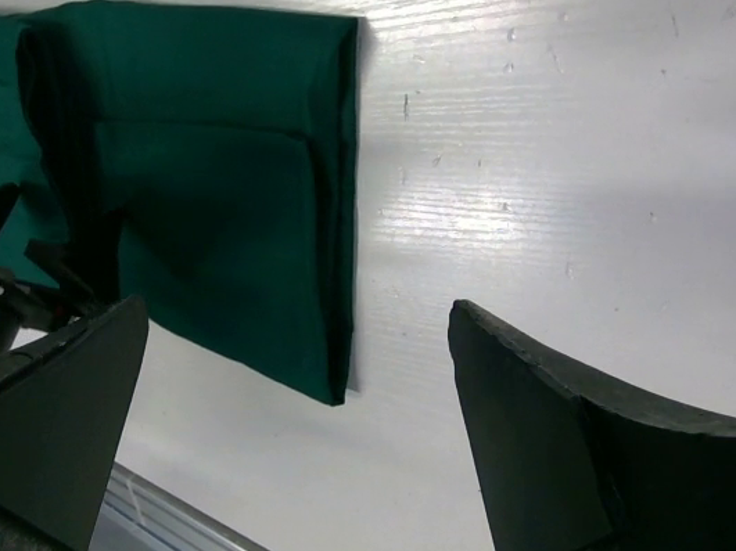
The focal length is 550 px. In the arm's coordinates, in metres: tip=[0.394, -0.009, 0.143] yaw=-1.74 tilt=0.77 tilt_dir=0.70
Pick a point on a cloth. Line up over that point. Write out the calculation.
Cloth: pixel (200, 122)
Where the gripper would land: (480, 188)
Gap right in the picture ≈ -0.172 m
Gap up in the picture ≈ 0.011 m
Picture right, in the arm's axes = (cos(yaw), sin(yaw)) = (cos(-1.74), sin(-1.74)) = (-0.168, -0.986)
Picture up, in the arm's axes = (-sin(yaw), cos(yaw)) = (0.986, -0.168)
Move = gap right × picture right + gap up × picture up = -0.172 × (-0.168, -0.986) + 0.011 × (0.986, -0.168) = (0.040, 0.168) m
Goal = tip + move = (0.394, -0.009) + (0.040, 0.168) = (0.434, 0.159) m
Length of the move = √(0.040² + 0.168²) = 0.173 m
Lined up to begin with (within 0.02 m)? 0.173 ≥ 0.02, so no
